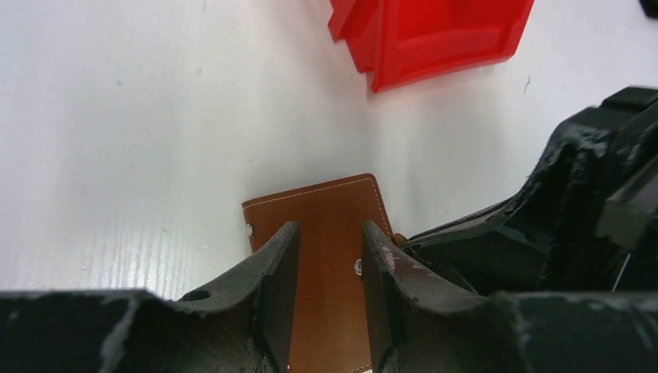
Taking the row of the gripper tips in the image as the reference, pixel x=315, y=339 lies below it.
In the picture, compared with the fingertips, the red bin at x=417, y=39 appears higher.
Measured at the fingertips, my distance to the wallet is 48 millimetres.
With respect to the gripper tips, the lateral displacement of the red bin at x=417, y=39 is 51 millimetres to the right.
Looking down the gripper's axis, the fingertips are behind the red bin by 111 millimetres.
